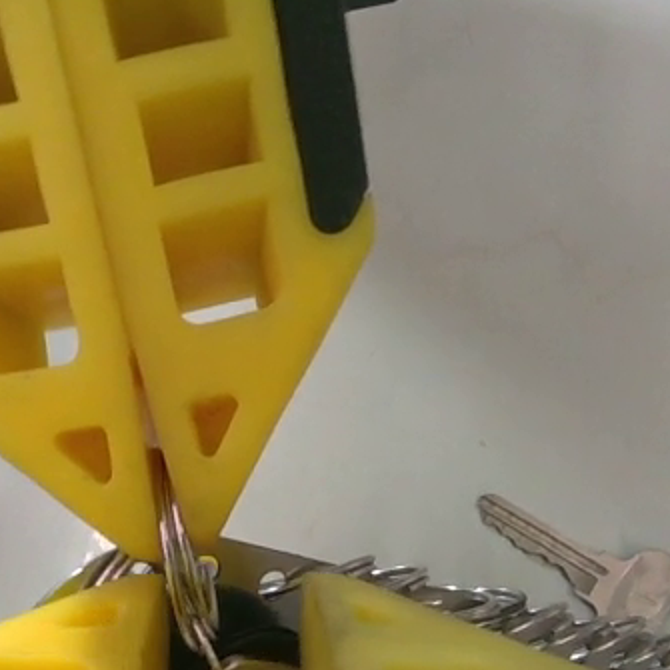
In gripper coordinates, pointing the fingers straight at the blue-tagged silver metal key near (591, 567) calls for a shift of 3.2 inches to the right and 2.1 inches down.
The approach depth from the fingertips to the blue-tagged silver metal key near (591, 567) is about 2.6 inches.
